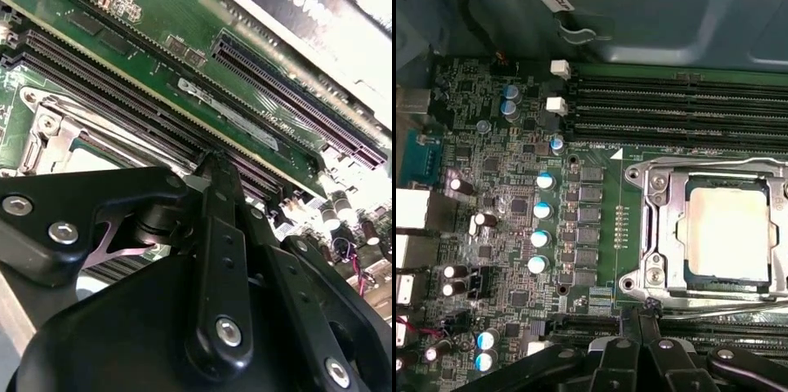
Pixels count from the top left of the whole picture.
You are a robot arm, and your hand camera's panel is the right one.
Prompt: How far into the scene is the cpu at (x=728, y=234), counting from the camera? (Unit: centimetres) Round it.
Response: 17 cm

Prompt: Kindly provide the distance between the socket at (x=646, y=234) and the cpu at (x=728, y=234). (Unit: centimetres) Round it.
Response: 4 cm

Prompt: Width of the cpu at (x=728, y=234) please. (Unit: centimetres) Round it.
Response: 4 cm

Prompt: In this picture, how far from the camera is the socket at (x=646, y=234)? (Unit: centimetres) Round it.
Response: 17 cm

